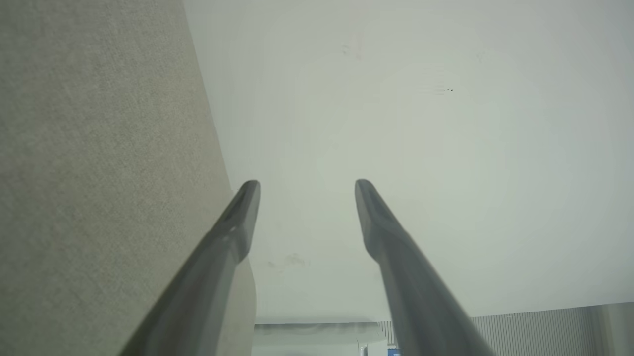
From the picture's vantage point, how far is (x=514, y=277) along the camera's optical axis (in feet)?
3.347

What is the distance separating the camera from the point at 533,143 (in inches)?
26.08

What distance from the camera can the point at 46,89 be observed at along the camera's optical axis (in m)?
0.131

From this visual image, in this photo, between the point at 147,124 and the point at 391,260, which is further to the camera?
the point at 147,124

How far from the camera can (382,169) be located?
27.50 inches

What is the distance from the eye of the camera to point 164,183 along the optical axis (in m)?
0.240

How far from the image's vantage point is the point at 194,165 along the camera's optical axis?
30.2 cm

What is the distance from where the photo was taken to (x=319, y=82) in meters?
0.557

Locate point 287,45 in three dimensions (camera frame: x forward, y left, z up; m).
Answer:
(0.511, 0.059, 0.265)

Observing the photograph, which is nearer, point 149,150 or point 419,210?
point 149,150

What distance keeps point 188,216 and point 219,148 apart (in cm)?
13.9

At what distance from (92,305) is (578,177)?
1.179 meters

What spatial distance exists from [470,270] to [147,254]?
1.170 meters

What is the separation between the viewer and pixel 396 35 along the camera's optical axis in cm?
51.1

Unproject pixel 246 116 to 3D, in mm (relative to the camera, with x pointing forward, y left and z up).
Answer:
(592, 168, 131)

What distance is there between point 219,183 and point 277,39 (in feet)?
1.074

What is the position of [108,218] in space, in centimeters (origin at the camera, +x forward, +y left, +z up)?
(17.3, 15.3, -3.6)

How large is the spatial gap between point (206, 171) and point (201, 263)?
0.973 ft

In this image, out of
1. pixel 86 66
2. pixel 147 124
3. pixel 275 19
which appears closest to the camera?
pixel 86 66

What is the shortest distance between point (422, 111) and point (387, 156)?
0.478ft

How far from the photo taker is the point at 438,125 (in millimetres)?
628

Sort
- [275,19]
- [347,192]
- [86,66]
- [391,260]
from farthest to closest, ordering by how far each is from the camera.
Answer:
1. [347,192]
2. [275,19]
3. [86,66]
4. [391,260]

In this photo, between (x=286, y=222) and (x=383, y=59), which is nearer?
(x=383, y=59)
